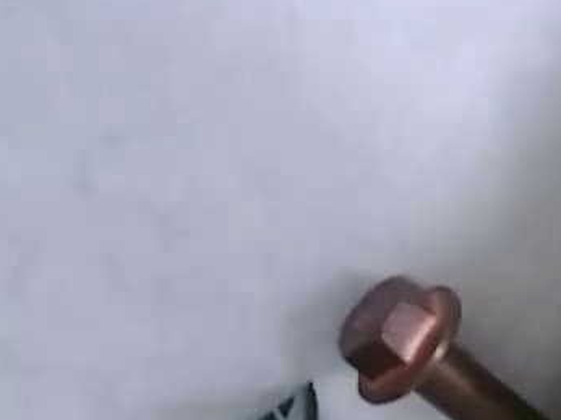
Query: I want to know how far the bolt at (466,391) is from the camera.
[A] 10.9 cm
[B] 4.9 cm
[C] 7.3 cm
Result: A
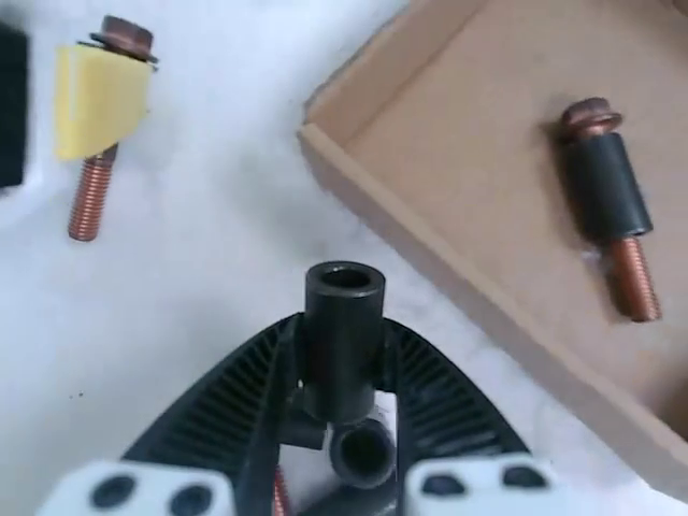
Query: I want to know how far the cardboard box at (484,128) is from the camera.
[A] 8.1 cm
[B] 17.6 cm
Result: B
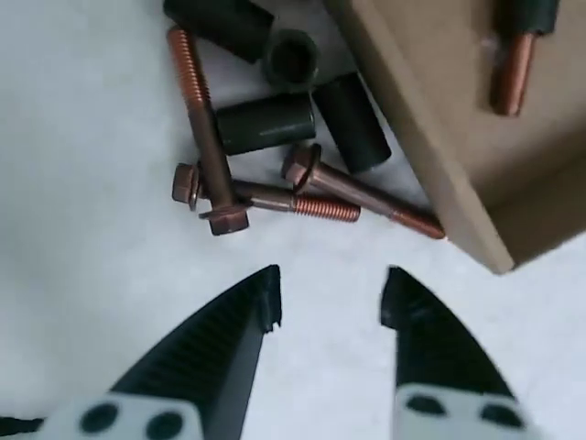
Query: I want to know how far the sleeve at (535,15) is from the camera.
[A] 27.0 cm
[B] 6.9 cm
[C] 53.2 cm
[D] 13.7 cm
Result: D
